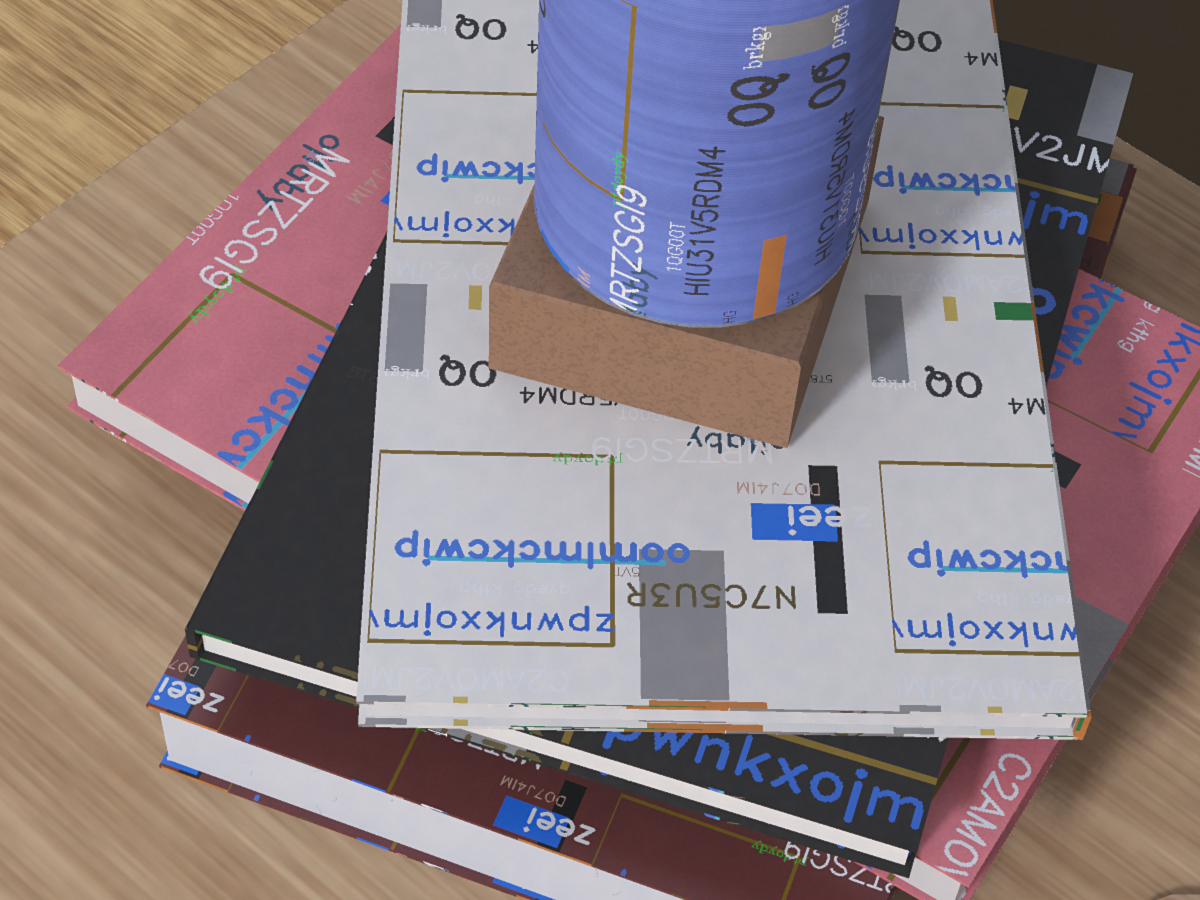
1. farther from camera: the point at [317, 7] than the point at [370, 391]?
Yes
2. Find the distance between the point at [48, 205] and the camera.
About 1543 mm
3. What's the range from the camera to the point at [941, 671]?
About 475 mm
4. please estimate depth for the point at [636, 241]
About 466 mm
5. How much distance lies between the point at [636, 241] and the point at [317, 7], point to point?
About 1234 mm
